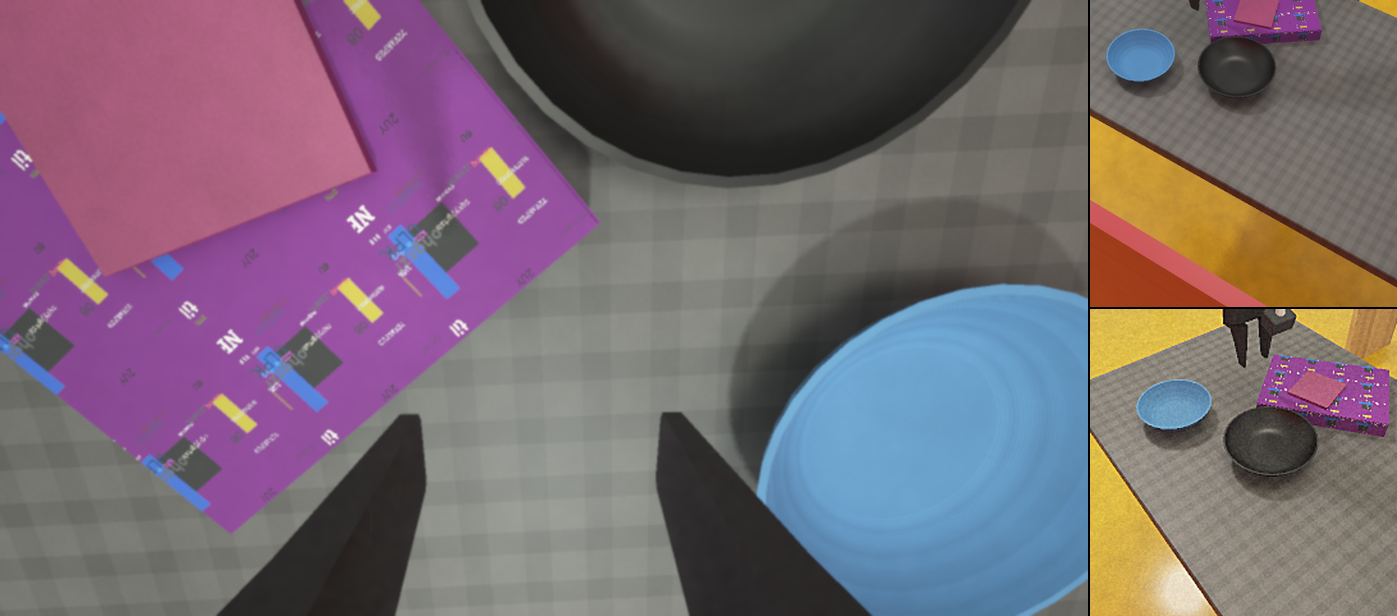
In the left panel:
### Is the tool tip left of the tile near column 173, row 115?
no

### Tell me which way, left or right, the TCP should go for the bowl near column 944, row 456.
right

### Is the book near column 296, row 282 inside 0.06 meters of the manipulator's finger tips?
no

